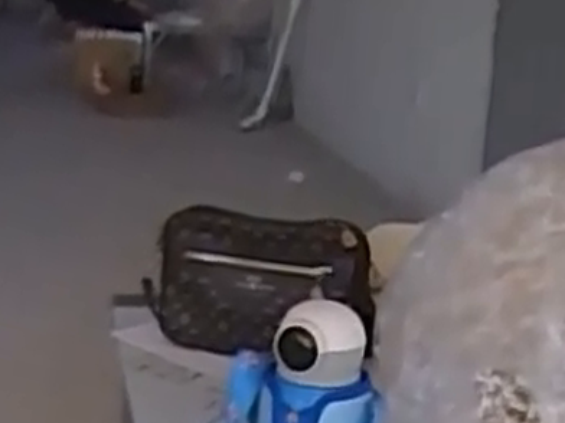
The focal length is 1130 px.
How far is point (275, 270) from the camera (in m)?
1.343
